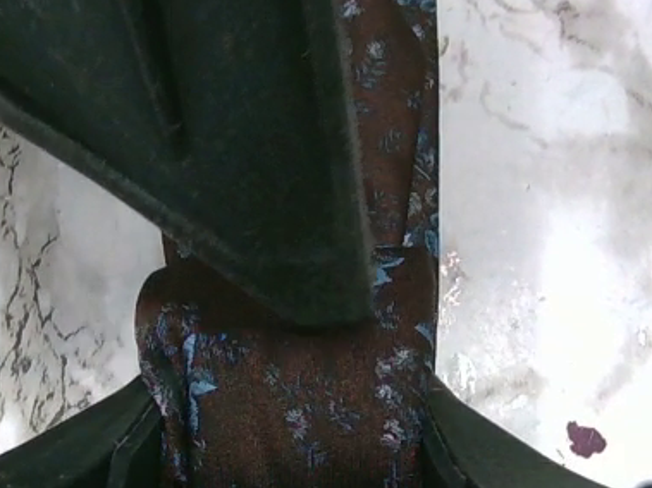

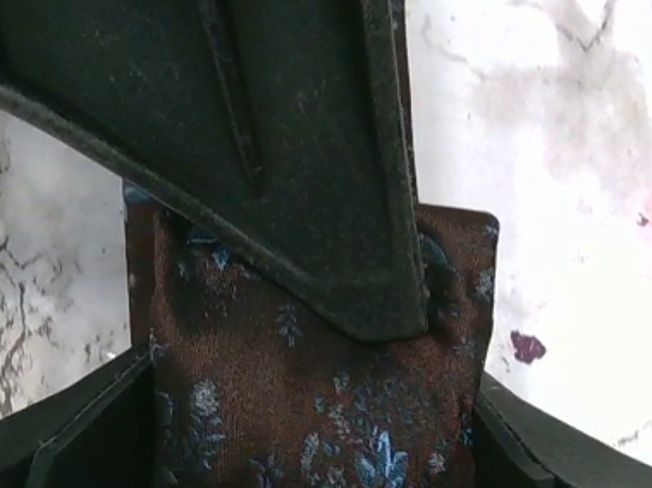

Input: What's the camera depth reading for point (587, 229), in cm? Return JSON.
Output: {"answer_cm": 17.8}
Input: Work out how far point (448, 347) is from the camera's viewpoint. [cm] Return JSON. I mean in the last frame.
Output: {"answer_cm": 11.3}
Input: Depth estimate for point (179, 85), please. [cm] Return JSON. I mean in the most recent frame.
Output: {"answer_cm": 9.9}
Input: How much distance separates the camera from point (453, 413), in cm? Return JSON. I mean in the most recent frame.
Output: {"answer_cm": 10.0}
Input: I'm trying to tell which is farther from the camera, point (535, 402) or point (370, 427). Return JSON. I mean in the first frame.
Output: {"answer": "point (535, 402)"}
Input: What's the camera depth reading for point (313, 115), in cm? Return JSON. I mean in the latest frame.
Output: {"answer_cm": 9.9}
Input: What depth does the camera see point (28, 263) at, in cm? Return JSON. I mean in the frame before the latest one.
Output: {"answer_cm": 15.9}
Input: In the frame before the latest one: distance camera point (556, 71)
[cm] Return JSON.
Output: {"answer_cm": 18.3}
